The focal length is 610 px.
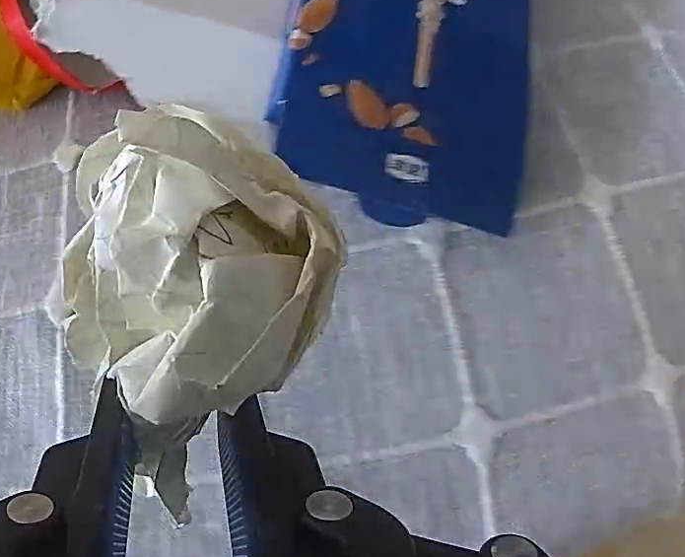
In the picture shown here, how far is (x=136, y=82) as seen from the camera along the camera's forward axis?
209 mm

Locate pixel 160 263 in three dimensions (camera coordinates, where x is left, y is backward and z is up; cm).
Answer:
(2.7, -8.6, 0.2)

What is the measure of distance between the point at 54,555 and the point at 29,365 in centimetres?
15.5

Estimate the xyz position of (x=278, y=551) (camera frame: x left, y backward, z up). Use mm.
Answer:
(7, -73, -35)

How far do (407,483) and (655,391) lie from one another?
91 mm

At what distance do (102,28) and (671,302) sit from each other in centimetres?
23.0

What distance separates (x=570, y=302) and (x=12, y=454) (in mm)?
201

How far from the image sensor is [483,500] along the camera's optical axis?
7.06 inches

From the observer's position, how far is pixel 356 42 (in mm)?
191

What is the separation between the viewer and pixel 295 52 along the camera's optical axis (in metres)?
0.19

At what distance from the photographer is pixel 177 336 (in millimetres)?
88

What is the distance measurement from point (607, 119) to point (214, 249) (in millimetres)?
203

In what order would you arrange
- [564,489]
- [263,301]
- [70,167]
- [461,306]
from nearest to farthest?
[263,301] → [564,489] → [461,306] → [70,167]

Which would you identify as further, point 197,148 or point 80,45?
point 80,45

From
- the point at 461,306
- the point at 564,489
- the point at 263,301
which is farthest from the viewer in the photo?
the point at 461,306

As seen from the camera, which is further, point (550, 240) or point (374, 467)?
point (550, 240)

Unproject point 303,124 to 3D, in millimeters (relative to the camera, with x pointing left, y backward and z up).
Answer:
(11, -186, 48)

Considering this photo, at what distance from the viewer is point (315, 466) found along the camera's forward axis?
0.09m

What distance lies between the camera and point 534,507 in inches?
6.96

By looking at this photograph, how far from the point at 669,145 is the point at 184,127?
0.698 ft

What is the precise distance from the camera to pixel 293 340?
0.10 m

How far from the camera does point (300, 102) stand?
0.19m

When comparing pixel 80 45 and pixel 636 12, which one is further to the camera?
pixel 636 12
